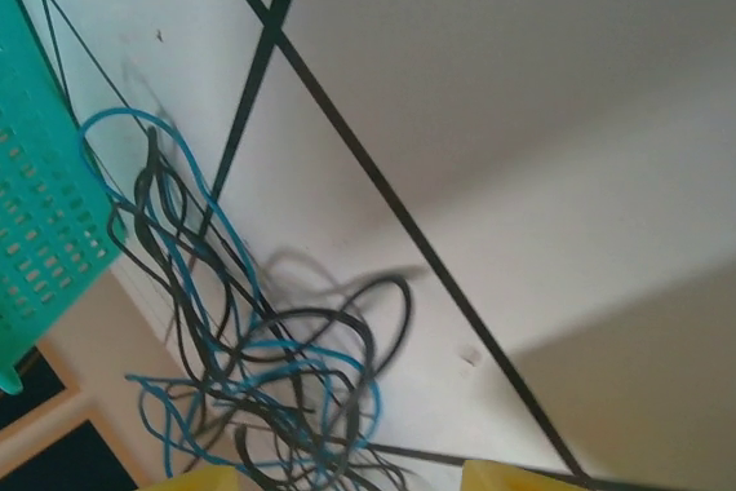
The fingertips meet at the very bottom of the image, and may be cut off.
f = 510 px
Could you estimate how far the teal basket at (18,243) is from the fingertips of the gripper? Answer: Something like 235 mm.
